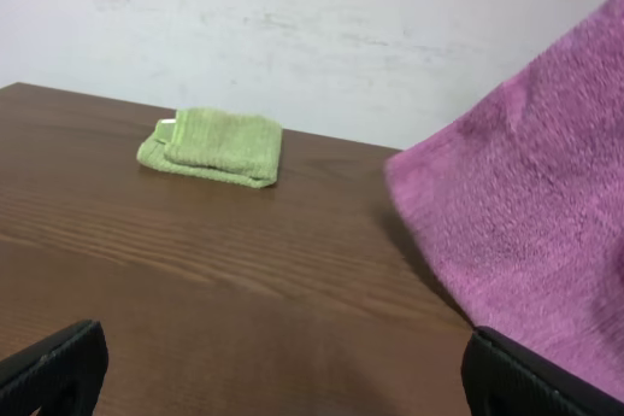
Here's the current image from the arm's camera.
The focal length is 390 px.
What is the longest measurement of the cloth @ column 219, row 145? 16.0 centimetres
